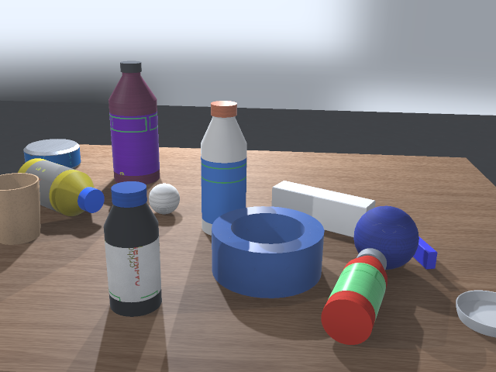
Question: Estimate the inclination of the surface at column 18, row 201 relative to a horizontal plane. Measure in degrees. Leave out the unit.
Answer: 86

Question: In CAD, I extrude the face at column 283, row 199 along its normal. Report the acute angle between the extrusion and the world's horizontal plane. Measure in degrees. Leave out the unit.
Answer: 0

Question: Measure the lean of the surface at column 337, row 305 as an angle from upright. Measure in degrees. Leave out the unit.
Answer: 0

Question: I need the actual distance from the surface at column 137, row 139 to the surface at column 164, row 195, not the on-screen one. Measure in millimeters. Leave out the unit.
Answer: 138

